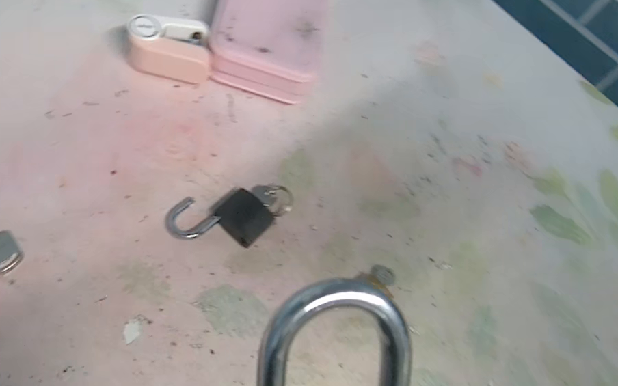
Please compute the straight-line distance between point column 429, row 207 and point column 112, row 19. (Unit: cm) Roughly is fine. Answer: Around 30 cm, point to point.
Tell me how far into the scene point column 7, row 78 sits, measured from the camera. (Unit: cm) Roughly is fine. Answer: 30 cm from the camera.
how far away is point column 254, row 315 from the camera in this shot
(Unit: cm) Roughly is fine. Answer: 28 cm from the camera.
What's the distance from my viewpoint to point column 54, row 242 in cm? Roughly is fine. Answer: 25 cm, roughly.
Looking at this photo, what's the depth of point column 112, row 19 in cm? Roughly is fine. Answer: Approximately 37 cm.
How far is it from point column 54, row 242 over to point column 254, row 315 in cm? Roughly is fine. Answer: Just about 13 cm.
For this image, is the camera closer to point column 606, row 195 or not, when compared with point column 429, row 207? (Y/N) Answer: N.
